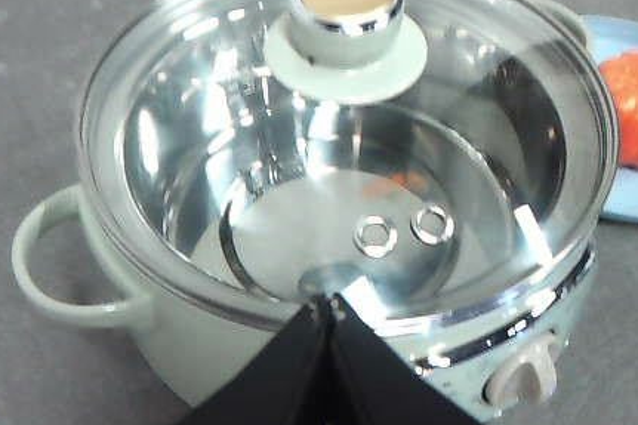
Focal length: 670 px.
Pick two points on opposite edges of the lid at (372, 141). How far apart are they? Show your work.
Actual size ≈ 23.4 cm
Edge pixels: (80, 122), (615, 157)
Apparent size = √((615 - 80)² + (157 - 122)²) = 536 px
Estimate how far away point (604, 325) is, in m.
0.391
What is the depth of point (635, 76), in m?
0.445
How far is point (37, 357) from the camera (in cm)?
37.9
